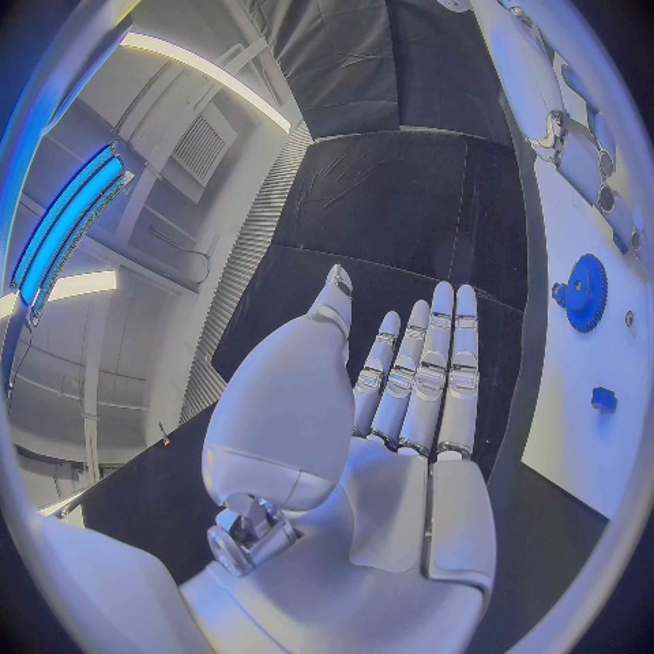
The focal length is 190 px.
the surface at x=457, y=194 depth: 65.3 centimeters.
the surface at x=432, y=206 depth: 70.0 centimeters.
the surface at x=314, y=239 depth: 94.0 centimeters.
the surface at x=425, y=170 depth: 74.7 centimeters.
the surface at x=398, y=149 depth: 84.5 centimeters.
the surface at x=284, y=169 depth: 130.5 centimeters.
